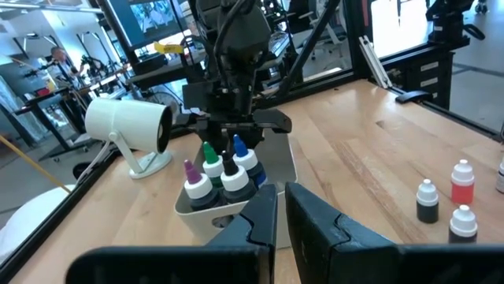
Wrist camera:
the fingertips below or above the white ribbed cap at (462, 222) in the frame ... above
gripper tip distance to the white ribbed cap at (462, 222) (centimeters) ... 19.3
